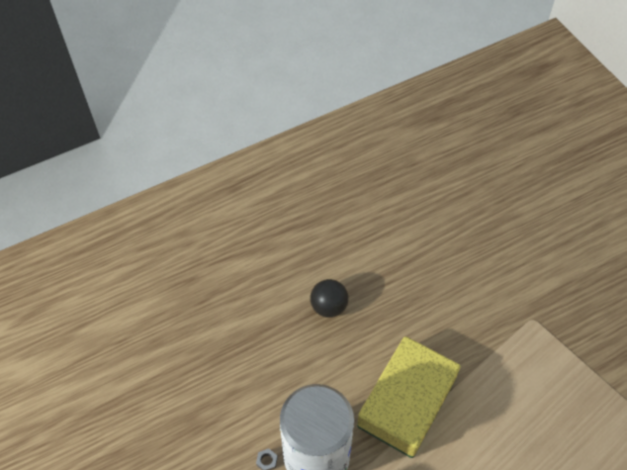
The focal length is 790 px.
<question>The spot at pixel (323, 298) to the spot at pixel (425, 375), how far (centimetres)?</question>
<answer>13.6</answer>
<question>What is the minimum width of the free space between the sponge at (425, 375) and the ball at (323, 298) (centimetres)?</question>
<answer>7.3</answer>
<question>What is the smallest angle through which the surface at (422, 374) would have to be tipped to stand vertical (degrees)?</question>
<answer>90</answer>
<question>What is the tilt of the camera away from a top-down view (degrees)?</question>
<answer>32</answer>
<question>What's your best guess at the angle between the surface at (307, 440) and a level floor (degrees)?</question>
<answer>0</answer>
